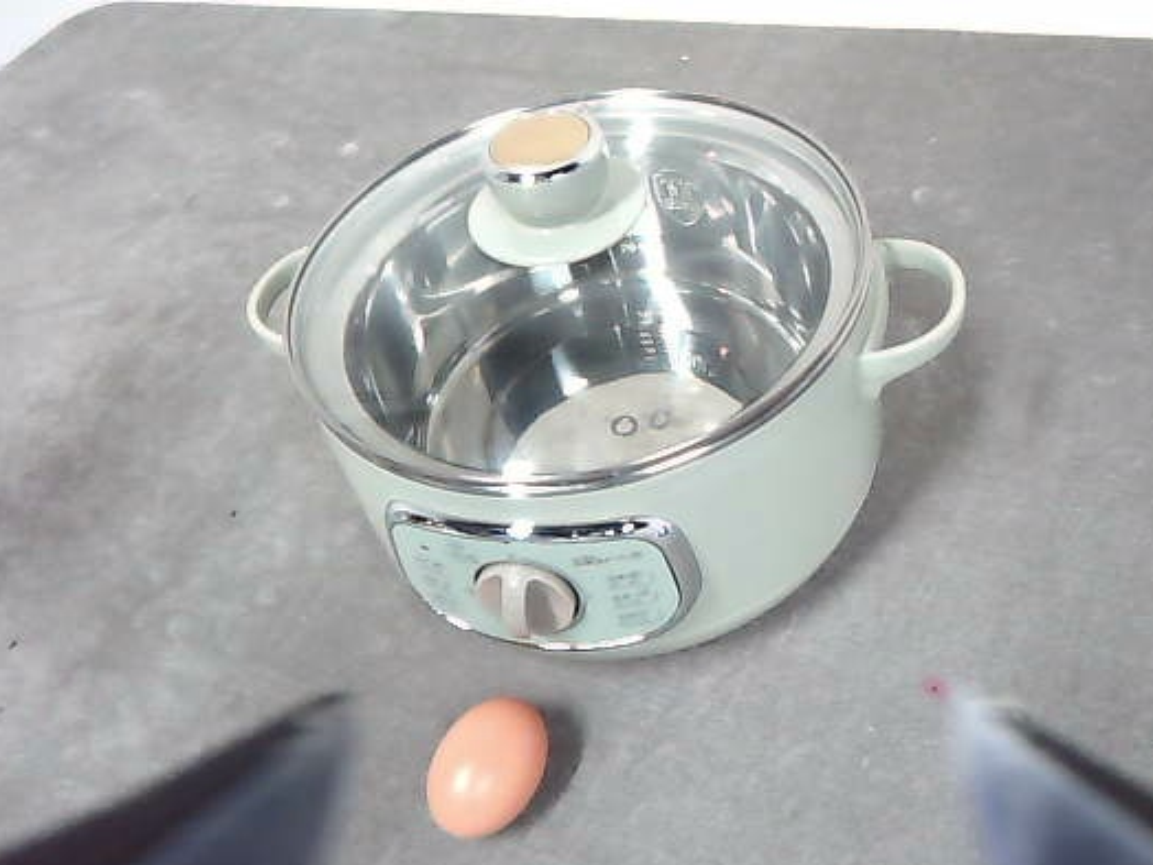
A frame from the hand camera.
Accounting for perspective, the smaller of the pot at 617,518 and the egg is the egg.
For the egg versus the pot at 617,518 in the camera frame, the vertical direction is down.
